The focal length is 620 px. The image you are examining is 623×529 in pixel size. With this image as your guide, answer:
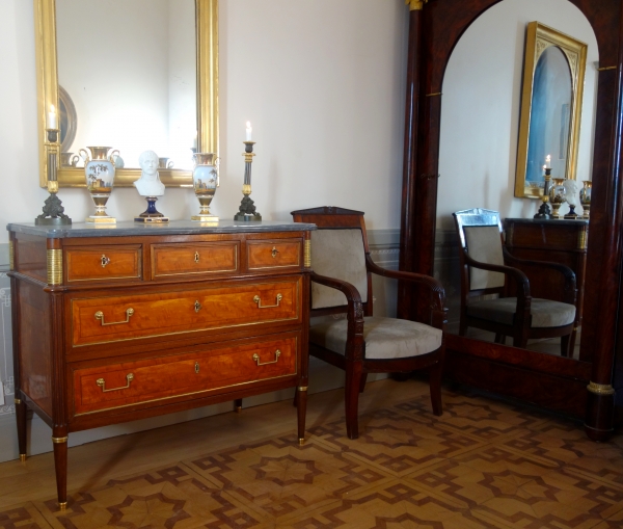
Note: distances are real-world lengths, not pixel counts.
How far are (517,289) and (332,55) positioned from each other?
139 cm

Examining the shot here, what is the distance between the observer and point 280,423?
2.60 metres

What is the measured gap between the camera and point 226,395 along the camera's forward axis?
216 centimetres

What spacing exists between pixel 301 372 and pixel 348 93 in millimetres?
1439

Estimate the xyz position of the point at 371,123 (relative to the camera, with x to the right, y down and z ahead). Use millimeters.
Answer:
(303, -718, 3143)

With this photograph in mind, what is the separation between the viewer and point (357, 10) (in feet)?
9.93

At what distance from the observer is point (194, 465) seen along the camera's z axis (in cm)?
218

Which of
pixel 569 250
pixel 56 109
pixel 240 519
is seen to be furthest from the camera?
pixel 569 250

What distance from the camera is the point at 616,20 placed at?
2346 mm

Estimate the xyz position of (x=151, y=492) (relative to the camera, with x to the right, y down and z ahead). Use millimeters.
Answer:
(-512, 726, 1975)

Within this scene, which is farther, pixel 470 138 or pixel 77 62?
pixel 470 138

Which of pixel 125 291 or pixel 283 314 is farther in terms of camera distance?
pixel 283 314

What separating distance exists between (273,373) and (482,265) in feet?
3.95

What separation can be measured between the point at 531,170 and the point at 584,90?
399 mm

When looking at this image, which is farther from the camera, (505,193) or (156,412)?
(505,193)

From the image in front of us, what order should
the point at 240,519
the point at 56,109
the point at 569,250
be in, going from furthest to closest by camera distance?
the point at 569,250 → the point at 56,109 → the point at 240,519

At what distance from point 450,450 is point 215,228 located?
121cm

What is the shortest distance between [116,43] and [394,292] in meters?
1.84

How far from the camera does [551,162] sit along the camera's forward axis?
2678 mm

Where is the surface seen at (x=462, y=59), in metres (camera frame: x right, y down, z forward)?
(0.73, -0.99, 2.98)

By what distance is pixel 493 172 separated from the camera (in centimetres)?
290

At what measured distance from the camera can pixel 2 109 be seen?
207 centimetres

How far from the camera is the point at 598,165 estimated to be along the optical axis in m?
2.42
